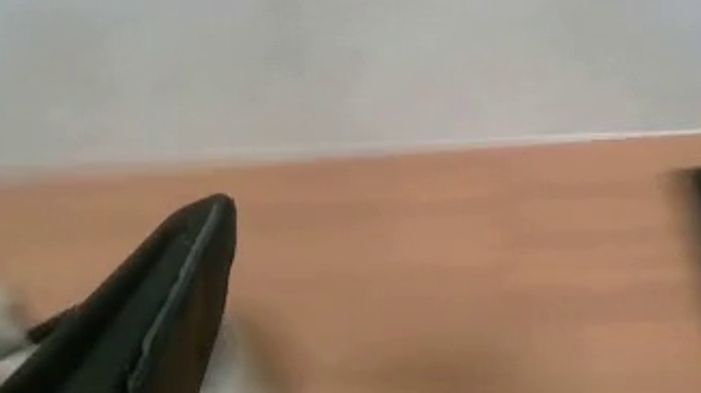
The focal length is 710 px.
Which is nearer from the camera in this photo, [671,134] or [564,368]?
[564,368]

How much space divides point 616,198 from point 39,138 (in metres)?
0.692

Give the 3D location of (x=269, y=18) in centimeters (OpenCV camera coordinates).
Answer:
(-8.1, -18.6, 76.4)

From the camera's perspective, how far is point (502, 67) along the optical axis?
29.60 inches

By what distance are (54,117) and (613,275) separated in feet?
2.198

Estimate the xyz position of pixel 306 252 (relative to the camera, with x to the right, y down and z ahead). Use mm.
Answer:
(-46, 63, 791)

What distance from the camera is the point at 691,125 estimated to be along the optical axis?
29.88 inches

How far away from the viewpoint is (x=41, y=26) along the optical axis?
2.687 ft

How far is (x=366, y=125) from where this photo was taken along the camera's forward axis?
2.711 ft

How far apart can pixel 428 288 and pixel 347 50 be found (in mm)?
271

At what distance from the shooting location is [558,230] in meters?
0.721

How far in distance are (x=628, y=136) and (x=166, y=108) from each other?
0.539 m

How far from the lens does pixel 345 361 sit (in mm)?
655

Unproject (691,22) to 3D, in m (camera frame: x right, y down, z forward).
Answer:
(0.347, -0.179, 0.683)

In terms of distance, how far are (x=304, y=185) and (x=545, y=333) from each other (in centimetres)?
35.3

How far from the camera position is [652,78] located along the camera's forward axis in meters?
0.730

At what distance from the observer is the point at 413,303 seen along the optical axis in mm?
694

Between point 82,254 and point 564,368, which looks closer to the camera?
point 564,368

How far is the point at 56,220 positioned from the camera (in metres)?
0.953

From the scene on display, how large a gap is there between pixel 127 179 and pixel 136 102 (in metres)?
0.127

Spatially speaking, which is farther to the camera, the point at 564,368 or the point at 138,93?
the point at 138,93
